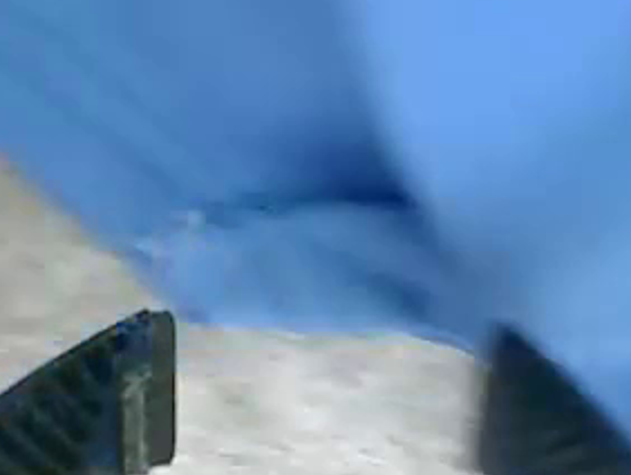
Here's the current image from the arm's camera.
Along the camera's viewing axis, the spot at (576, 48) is 12.6 centimeters out.
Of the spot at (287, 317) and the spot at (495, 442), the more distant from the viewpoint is the spot at (287, 317).
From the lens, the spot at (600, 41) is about 12.6 centimeters away.
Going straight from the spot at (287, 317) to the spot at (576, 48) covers 6.1 centimeters.
